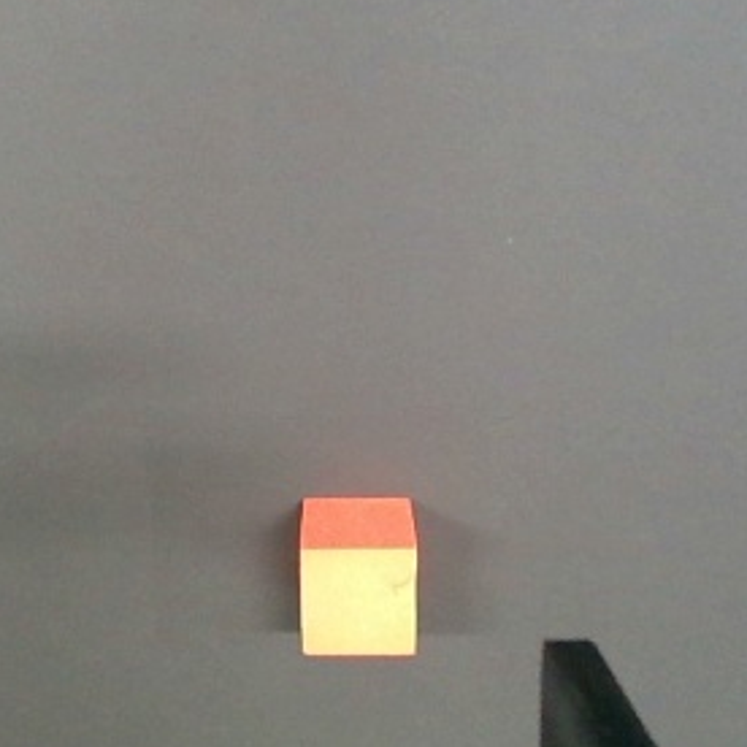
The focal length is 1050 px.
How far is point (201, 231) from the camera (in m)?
0.555
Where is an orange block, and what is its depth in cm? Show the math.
Position in the image: (358, 539)
Opposite edges: (358, 499), (358, 656)
Apparent size = 656 − 499 = 157 px
Physical size ≈ 8.2 cm
Distance from the camera = focal length × physical size ÷ apparent size = 1050 × 8.2 ÷ 157 = 54.8 cm
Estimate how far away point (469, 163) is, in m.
0.540
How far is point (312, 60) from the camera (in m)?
0.530
